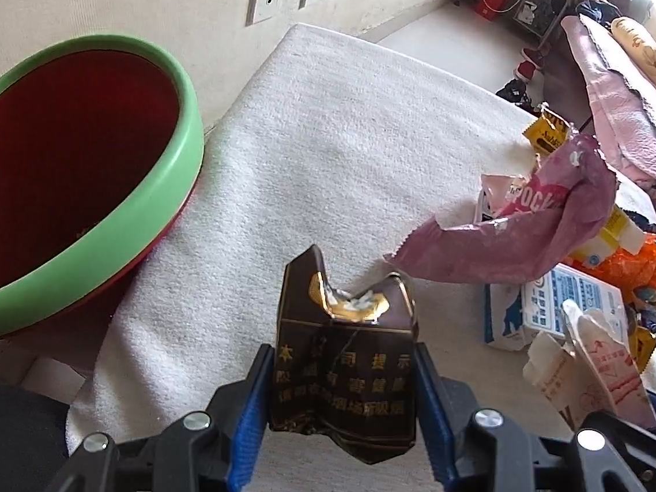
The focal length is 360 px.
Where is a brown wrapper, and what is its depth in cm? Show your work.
Location: (345, 353)
Endpoints: (276, 348), (411, 360)
Span in pixels = √((411 - 276)² + (360 - 348)²) = 136 px
Actual span ≈ 4.0 cm
Depth = focal length × actual span / span in pixels = 360 × 4.0 / 136 = 10.6 cm
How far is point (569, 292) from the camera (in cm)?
18.4
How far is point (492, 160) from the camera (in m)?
0.279
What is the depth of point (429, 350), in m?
0.187
